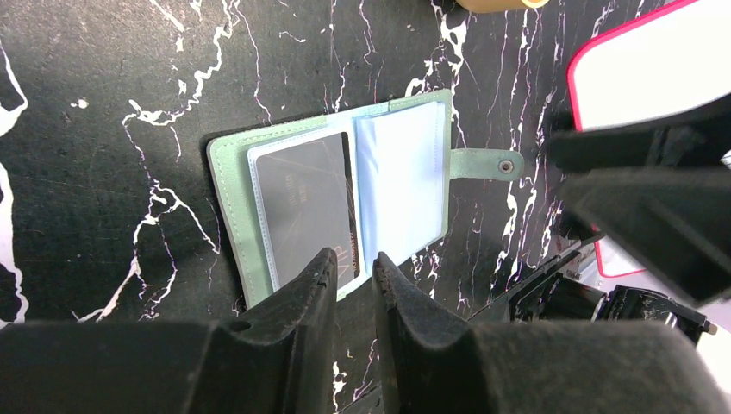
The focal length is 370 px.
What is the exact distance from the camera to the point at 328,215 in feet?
0.620

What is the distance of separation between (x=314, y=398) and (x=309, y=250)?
99 mm

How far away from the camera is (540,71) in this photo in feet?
1.057

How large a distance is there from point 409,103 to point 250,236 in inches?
4.59

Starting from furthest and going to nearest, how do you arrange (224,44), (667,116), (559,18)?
(559,18) → (667,116) → (224,44)

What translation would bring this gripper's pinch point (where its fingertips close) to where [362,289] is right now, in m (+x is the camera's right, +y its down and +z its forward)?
(0.005, 0.032, 0.086)

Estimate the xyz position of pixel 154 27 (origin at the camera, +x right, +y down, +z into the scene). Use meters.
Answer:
(-0.070, -0.063, 0.126)

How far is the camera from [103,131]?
124mm

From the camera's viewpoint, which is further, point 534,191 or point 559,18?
point 534,191

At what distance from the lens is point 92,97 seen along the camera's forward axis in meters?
0.119

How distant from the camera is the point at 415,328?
70 millimetres

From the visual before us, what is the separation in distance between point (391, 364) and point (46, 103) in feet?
0.412

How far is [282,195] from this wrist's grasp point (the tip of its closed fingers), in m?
0.044

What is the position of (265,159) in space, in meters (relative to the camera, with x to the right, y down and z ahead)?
(-0.039, -0.021, 0.157)

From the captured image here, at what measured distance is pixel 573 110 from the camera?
0.341m

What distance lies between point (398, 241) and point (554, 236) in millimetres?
318

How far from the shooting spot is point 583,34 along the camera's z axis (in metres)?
0.362

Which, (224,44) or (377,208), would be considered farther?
(377,208)

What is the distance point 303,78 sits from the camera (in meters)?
0.169

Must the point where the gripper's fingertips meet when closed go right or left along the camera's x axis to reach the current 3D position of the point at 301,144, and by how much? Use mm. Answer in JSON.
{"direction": "left", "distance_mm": 24}

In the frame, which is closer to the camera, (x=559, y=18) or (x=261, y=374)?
(x=261, y=374)

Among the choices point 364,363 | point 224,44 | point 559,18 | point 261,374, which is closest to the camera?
point 261,374

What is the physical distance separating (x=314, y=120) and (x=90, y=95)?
8.6 cm

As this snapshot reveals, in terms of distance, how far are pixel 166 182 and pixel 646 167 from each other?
244 millimetres

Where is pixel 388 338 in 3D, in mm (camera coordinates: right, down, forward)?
(7, 32, 92)

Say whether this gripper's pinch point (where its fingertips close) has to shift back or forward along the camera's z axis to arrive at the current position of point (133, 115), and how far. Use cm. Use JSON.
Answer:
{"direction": "back", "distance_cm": 2.1}

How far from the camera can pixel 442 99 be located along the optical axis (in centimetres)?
23.6
